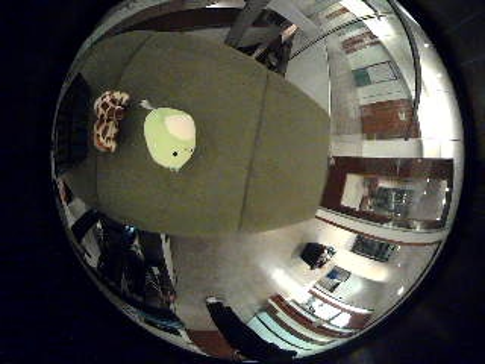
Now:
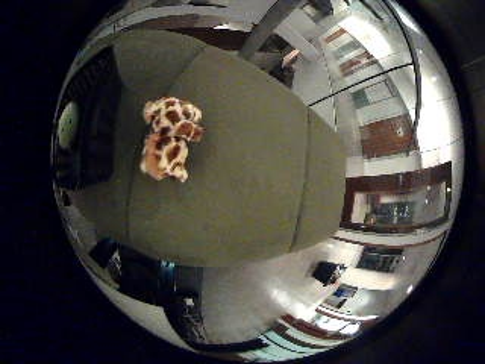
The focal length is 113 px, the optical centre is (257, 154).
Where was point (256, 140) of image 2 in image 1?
[182, 109]
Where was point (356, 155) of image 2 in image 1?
[354, 134]
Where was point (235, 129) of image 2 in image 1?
[161, 102]
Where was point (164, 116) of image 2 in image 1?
[100, 106]
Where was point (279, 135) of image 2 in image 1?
[214, 102]
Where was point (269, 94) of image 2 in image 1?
[207, 61]
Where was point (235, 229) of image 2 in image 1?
[163, 199]
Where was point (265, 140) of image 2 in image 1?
[194, 108]
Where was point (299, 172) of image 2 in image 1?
[243, 144]
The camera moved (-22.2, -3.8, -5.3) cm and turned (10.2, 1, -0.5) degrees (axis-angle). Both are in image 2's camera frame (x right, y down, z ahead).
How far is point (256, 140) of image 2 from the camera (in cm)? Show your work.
Match in image 1: (182, 109)
Lens distortion: too large to triangulate
Estimated depth ~ 35.0 cm
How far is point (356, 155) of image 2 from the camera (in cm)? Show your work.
Match in image 1: (354, 134)
Lens distortion: too large to triangulate
Estimated depth ~ 146.9 cm
